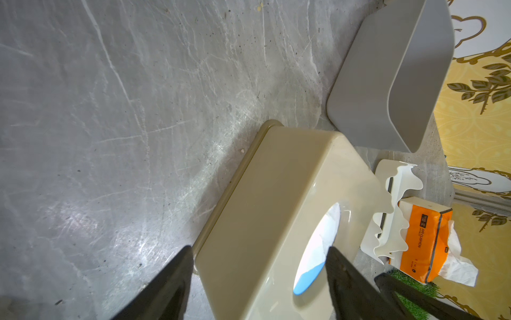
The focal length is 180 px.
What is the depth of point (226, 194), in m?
0.208
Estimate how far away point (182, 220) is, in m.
0.187
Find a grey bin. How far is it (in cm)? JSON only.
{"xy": [386, 90], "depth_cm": 19.9}
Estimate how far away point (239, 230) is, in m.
0.171
